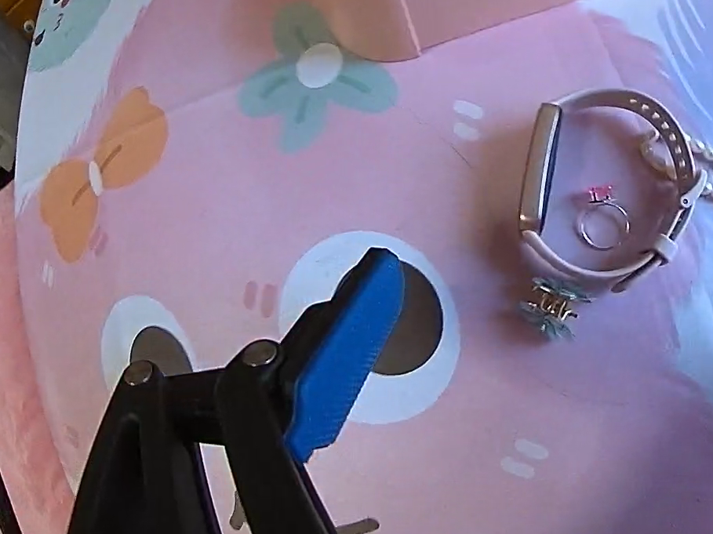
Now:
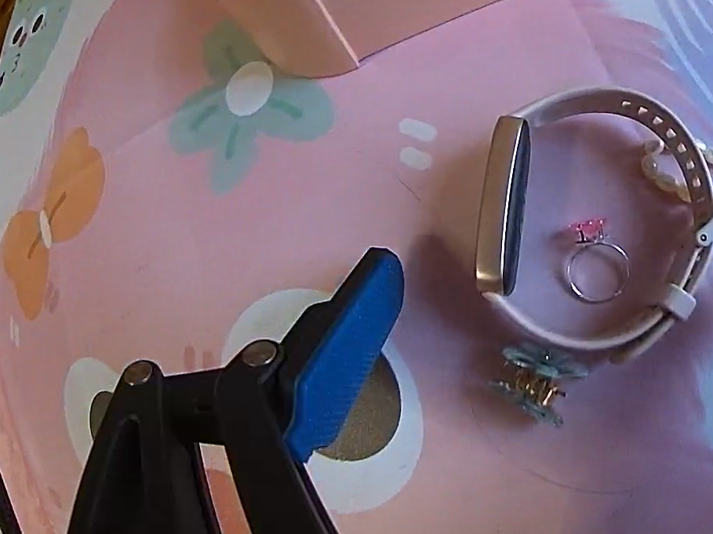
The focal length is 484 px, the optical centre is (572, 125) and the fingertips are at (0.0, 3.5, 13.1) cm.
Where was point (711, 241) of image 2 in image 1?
[690, 206]
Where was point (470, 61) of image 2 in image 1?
[511, 59]
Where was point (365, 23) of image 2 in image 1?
[432, 23]
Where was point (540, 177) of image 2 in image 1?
[564, 152]
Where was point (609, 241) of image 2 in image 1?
[615, 203]
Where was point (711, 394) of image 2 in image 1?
[685, 328]
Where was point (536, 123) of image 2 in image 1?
[566, 110]
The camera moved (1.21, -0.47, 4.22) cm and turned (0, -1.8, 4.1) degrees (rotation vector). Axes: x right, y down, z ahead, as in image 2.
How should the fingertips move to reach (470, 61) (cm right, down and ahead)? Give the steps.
Match in image 1: (511, 59)
Lens distortion: small
With the camera's turn undone = (511, 59) rotated by (0, 1.8, -4.1) degrees = (522, 63)
Shift in x = 522 - 470 = 52 px
Pixels from centre = 522 - 572 = -50 px
Depth = (focal length * move right - pixels from centre * move ahead) / shift = (484 * 1.21 - (-50) * 4.22) / 52 = (585.64 - (-211)) / 52 = 796.64 / 52 = 15.3 cm
Right of the camera = (x - centre x) * depth / focal length = (470 - 572) * 15.3 / 484 = -3.2 cm
Down from the camera = (y - centre y) * depth / focal length = (61 - 125) * 15.3 / 484 = -2.0 cm
From the fingertips = (right, down, depth) - fingertips = (-3.2, -2.0, 15.3) - (0.0, 3.5, 13.1) = (-3.2, -5.5, 2.2) cm
Between the fingers? no
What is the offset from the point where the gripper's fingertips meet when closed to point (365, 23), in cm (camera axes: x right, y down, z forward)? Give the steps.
Match in image 1: (432, 23)
Lens distortion: too large to triangulate
Depth by eye ~ 13.2 cm
Right of the camera ~ -6.1 cm
Down from the camera ~ -3.1 cm
From the fingertips = (right, down, depth) - fingertips = (-6.1, -3.1, 13.2) - (0.0, 3.5, 13.1) = (-6.1, -6.6, 0.1) cm
Between the fingers? no
